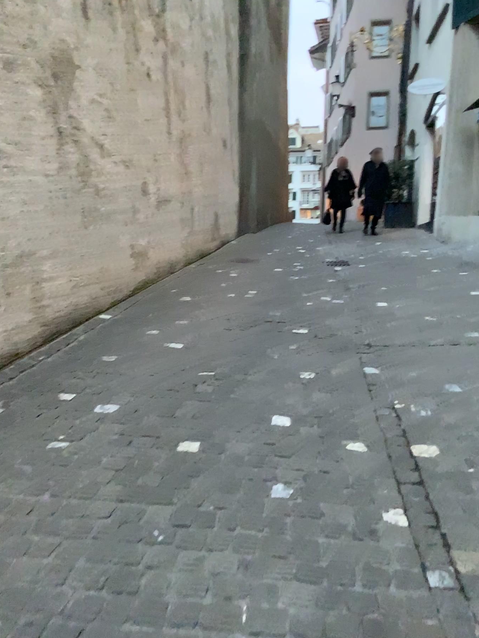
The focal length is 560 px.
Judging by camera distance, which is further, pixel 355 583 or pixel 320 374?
pixel 320 374

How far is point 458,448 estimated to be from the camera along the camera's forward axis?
2.50m

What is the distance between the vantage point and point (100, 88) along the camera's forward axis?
4449 mm

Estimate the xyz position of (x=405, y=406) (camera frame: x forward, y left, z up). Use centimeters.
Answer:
(297, -88, -46)

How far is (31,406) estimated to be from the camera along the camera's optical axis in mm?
2863

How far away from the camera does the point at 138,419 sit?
275 centimetres

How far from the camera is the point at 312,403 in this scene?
9.80 feet

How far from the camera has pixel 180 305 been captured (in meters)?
4.95

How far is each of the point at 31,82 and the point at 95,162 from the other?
944mm

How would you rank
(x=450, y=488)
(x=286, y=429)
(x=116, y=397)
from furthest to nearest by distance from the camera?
(x=116, y=397) > (x=286, y=429) > (x=450, y=488)

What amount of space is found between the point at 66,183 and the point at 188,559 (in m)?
2.95

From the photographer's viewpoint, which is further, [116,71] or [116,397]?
[116,71]

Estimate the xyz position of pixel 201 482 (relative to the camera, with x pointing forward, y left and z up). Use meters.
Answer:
(2.20, 0.15, -0.64)

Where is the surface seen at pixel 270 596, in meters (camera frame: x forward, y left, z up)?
(1.61, -0.09, -0.79)

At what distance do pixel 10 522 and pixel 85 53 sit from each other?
3541 mm

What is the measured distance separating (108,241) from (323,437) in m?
2.81

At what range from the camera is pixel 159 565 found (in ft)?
5.69

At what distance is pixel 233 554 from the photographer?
1789mm

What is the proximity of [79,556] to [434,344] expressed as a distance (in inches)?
116

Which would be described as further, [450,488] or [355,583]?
[450,488]

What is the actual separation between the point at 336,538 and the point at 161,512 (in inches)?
24.2

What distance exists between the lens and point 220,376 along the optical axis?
10.9 ft

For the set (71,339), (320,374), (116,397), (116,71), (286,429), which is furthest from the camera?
(116,71)
